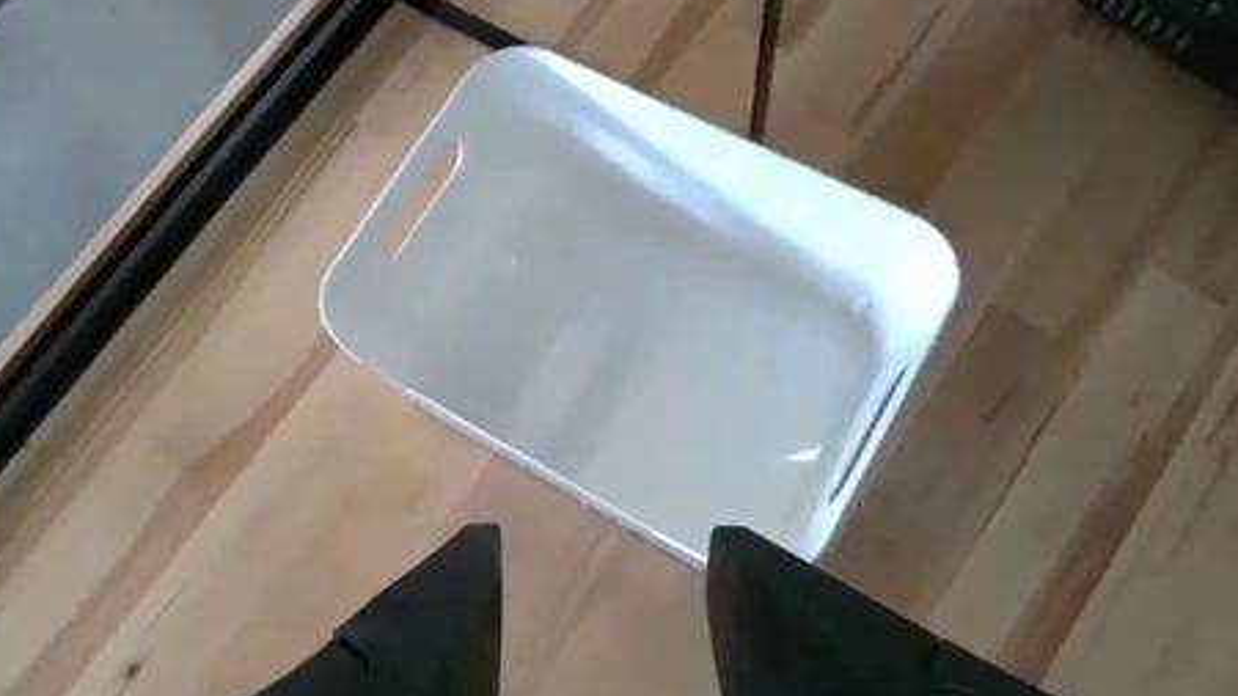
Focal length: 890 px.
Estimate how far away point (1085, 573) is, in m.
0.34
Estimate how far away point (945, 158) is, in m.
0.40
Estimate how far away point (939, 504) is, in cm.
35.6
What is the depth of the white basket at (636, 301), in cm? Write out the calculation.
Physical size ~ 15.4 cm
Edge pixels: (539, 473), (731, 137)
Apparent size = sqrt((731 - 539)**2 + (473 - 137)**2) = 387 px
Depth = focal length * physical size / apparent size = 890 * 15.4 / 387 = 35.4 cm
